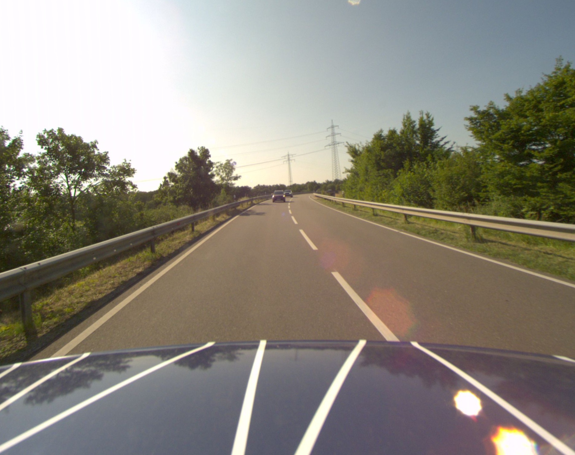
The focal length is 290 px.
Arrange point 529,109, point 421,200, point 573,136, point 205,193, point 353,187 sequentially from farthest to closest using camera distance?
point 353,187
point 205,193
point 421,200
point 529,109
point 573,136

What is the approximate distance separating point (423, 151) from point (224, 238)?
53.3 ft

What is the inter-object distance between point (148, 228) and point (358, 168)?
69.0 feet

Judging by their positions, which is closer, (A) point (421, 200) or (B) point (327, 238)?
(B) point (327, 238)

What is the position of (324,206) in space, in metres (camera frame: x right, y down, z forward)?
(3.30, -2.09, 28.08)

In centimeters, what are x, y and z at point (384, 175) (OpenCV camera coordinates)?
(753, -413, 2358)

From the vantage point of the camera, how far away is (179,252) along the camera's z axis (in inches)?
327

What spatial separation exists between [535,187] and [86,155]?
15886 millimetres

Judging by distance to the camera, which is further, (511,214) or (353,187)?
(353,187)

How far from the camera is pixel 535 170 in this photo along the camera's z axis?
9.58 metres

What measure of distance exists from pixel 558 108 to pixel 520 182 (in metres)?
2.52

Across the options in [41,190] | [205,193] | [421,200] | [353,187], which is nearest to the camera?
[41,190]

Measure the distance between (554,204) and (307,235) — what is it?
7515 mm

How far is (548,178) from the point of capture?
9.67 metres

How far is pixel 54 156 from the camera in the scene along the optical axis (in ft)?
32.8

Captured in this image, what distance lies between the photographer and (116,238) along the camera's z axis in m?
10.2

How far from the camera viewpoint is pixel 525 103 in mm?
10828

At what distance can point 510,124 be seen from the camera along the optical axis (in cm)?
1087

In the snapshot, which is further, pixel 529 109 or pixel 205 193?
pixel 205 193

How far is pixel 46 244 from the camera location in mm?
6231

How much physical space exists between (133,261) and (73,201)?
238 inches

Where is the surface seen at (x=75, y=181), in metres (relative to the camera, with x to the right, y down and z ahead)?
(-8.66, -1.84, 11.13)

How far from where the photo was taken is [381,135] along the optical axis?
22.7m
